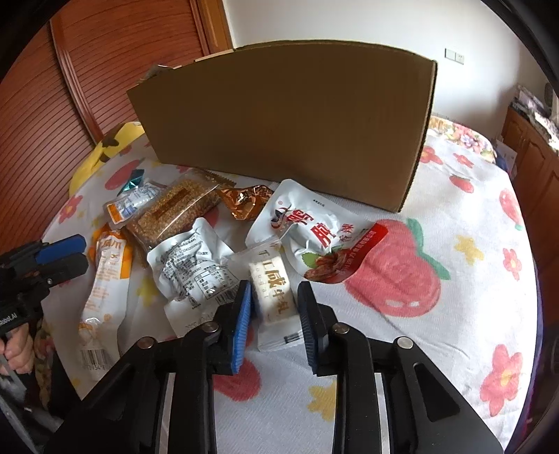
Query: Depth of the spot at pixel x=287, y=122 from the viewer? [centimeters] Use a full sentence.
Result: From the viewpoint of this photo, the spot at pixel x=287, y=122 is 13.8cm away.
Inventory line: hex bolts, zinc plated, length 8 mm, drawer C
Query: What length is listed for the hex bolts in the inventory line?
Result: 8 mm
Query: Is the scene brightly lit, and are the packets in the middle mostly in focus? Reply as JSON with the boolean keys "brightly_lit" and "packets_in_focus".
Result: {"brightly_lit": true, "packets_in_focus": true}
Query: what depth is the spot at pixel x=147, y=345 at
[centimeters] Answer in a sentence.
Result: The distance from the camera to the spot at pixel x=147, y=345 comes out to 6.0cm.
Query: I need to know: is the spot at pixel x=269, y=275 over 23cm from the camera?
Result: Nope
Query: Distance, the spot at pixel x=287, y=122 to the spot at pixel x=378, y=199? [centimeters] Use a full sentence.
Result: A straight line from the spot at pixel x=287, y=122 to the spot at pixel x=378, y=199 would be 9.1cm long.
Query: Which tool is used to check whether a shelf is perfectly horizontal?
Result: A spirit level
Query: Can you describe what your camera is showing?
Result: Your black gripper is reaching over a table with a patterned cloth, where several wrapped snack packets lie in a pile in front of a brown box.
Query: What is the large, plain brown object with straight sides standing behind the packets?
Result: A cardboard box
